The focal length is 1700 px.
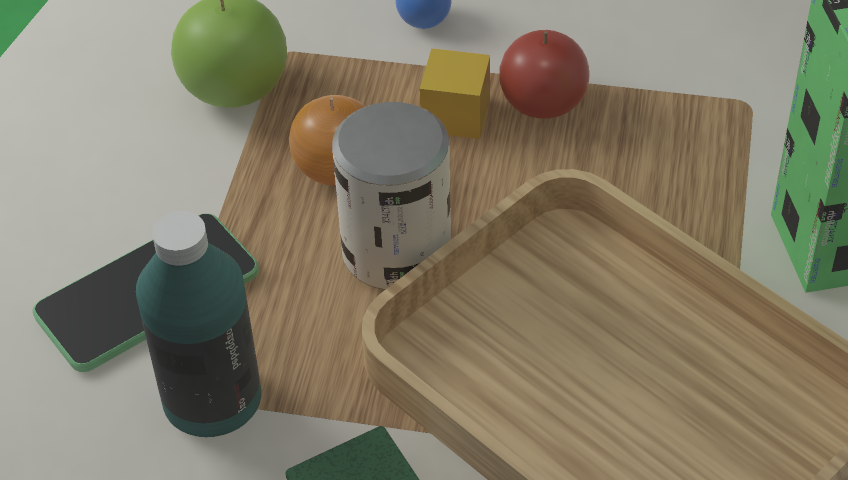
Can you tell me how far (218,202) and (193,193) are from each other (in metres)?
0.02

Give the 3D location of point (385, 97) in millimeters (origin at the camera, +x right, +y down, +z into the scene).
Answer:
(-28, -105, 1255)

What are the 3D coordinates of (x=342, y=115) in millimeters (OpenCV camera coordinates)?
(-56, -85, 1160)

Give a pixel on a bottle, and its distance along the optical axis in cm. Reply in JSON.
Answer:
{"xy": [198, 330], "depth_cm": 97.8}

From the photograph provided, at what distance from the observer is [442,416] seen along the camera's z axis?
3.369 ft

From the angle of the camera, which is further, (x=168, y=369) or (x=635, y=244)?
(x=635, y=244)

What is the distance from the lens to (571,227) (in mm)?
1161

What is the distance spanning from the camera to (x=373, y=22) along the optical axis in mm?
1312

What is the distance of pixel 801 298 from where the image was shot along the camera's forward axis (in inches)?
44.02

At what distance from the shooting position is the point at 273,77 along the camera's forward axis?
48.11 inches

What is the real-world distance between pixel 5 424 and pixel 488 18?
490mm

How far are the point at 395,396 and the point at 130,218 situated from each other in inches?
9.79

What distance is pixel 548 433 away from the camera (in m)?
1.05

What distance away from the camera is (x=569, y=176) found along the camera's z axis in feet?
3.77

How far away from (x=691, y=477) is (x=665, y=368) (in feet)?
0.27

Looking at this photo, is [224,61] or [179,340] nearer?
[179,340]

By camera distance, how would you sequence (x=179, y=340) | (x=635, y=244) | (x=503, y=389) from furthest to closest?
1. (x=635, y=244)
2. (x=503, y=389)
3. (x=179, y=340)

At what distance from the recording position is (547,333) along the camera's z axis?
3.609 feet
